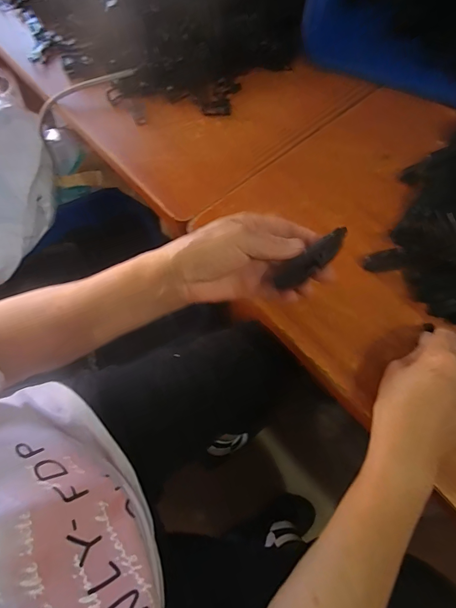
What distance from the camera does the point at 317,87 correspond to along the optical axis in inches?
20.09

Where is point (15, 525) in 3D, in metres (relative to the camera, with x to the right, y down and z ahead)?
(-0.126, 0.132, 0.219)

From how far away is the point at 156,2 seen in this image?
479mm

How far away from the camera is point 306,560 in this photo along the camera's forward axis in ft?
0.97

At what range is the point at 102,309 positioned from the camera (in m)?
0.32

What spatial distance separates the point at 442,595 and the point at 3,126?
89.5cm

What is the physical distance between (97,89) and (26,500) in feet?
1.65

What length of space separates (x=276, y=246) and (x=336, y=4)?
43.5 centimetres

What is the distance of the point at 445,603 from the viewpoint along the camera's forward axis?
334mm

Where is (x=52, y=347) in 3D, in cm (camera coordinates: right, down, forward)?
(-16.3, 4.0, 33.7)

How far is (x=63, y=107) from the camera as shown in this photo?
1.635 ft

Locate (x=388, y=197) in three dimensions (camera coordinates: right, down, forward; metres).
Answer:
(0.196, -0.131, 0.417)

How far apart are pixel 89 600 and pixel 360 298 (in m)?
0.34

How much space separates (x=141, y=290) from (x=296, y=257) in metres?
0.14

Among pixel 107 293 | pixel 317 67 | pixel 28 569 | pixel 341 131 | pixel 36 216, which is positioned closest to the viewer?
pixel 28 569

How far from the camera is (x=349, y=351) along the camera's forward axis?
1.165ft

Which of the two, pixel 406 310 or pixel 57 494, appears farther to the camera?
pixel 406 310

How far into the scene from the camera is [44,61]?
1.743 feet

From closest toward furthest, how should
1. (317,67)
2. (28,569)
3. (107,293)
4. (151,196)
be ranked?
1. (28,569)
2. (107,293)
3. (151,196)
4. (317,67)

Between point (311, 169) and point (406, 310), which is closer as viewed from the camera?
point (406, 310)

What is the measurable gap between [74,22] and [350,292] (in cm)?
55.8

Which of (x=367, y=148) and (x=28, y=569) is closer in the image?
(x=28, y=569)

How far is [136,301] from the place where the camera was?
1.020 feet
